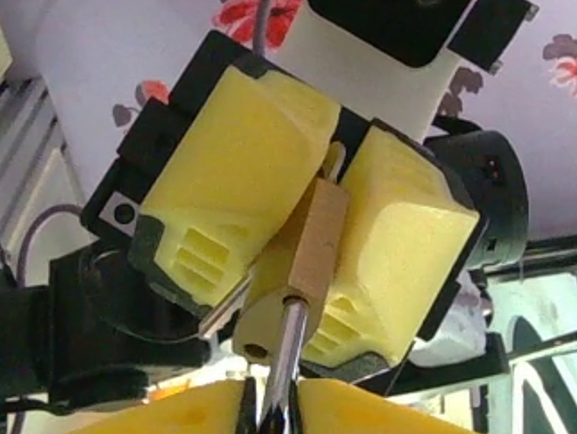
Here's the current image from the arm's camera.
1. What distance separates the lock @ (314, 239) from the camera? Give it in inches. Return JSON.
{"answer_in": 4.6}
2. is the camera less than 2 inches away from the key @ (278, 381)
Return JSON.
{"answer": false}
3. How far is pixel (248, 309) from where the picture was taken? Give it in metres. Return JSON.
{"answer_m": 0.116}
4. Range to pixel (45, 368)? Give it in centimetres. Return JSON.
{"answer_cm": 38.5}
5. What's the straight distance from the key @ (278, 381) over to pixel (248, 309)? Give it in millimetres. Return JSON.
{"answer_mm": 21}
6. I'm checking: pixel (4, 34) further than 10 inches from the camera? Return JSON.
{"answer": true}
